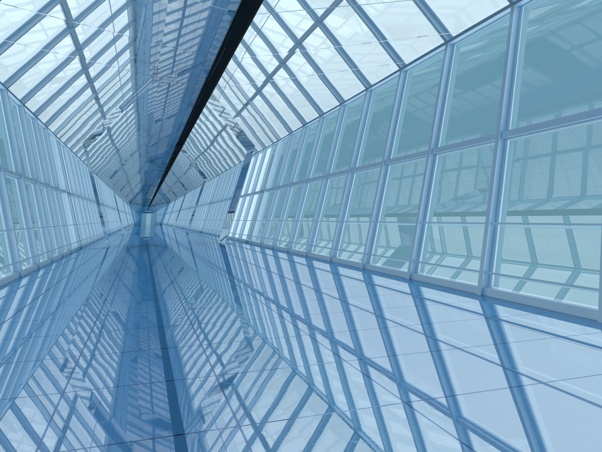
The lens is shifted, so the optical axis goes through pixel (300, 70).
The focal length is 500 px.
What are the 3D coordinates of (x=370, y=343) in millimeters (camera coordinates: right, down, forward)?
(617, 2411, 4405)

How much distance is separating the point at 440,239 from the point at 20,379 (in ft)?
119

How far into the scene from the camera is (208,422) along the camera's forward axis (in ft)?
9.10

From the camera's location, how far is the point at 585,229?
43984 mm

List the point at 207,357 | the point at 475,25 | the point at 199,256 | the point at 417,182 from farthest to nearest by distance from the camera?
the point at 417,182
the point at 199,256
the point at 475,25
the point at 207,357

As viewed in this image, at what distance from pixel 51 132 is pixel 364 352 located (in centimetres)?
1859

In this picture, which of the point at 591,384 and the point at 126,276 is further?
the point at 126,276

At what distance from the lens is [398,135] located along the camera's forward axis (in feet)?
123

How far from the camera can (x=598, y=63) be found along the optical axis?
162 feet

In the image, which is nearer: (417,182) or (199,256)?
(199,256)

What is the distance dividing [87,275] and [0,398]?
7773 millimetres

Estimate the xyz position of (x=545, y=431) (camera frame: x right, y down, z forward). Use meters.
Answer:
(1.26, 1.86, 2.57)

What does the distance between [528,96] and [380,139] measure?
1885cm

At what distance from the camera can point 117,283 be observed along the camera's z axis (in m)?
8.95

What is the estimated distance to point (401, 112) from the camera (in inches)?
1539

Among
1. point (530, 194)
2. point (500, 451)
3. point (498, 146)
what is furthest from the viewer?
point (530, 194)

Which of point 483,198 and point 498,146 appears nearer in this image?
point 498,146

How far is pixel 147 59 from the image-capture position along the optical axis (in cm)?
867

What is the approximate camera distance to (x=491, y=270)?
694cm

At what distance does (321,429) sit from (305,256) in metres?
11.8

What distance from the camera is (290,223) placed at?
104 feet

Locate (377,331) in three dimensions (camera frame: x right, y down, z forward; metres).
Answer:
(0.75, 2.54, 4.86)

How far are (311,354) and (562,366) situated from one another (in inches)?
74.5
